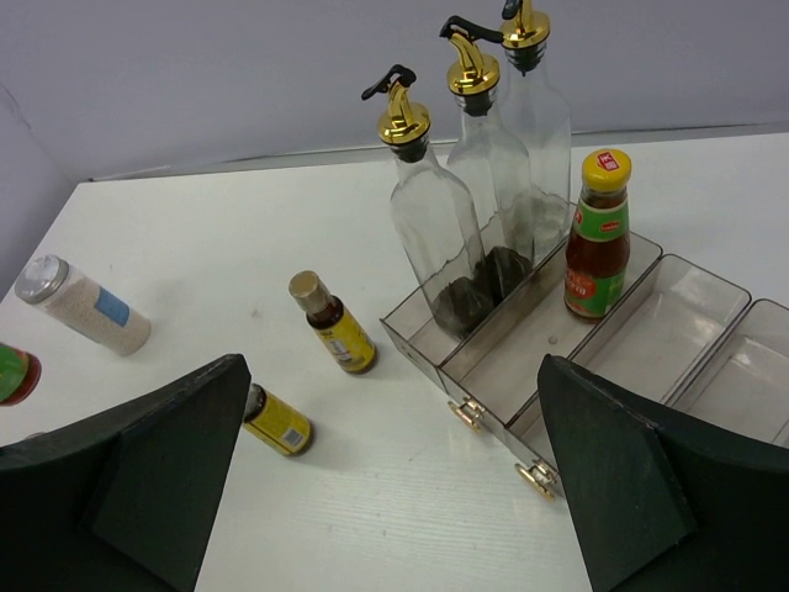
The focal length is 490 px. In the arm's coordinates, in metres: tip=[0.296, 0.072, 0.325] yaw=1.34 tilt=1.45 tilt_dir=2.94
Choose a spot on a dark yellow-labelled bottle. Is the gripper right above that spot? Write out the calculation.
Dark yellow-labelled bottle: pixel (273, 419)
Spot straight below the gripper: (495, 523)
Gap right in the picture ≈ -0.179 m
Gap up in the picture ≈ 0.080 m
Picture right, in the arm's axes = (cos(yaw), sin(yaw)) = (cos(1.34), sin(1.34)) = (0.229, 0.973)
Picture up, in the arm's axes = (-sin(yaw), cos(yaw)) = (-0.973, 0.229)
Move = gap right × picture right + gap up × picture up = -0.179 × (0.229, 0.973) + 0.080 × (-0.973, 0.229) = (-0.119, -0.156) m
New position = tip + move = (0.296, 0.072) + (-0.119, -0.156) = (0.177, -0.084) m
Distance to move = √((-0.119)² + (-0.156)²) = 0.196 m
Lined up (within 0.02 m)? 0.196 ≥ 0.02, so no
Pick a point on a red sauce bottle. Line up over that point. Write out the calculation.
Red sauce bottle: pixel (598, 247)
Spot straight below the gripper: (495, 523)
Gap right in the picture ≈ 0.113 m
Gap up in the picture ≈ 0.182 m
Picture right, in the arm's axes = (cos(yaw), sin(yaw)) = (cos(1.34), sin(1.34)) = (0.229, 0.973)
Picture up, in the arm's axes = (-sin(yaw), cos(yaw)) = (-0.973, 0.229)
Move = gap right × picture right + gap up × picture up = 0.113 × (0.229, 0.973) + 0.182 × (-0.973, 0.229) = (-0.151, 0.152) m
New position = tip + move = (0.296, 0.072) + (-0.151, 0.152) = (0.145, 0.224) m
Distance to move = √((-0.151)² + 0.152²) = 0.214 m
Lined up already (within 0.02 m)? 0.214 ≥ 0.02, so no
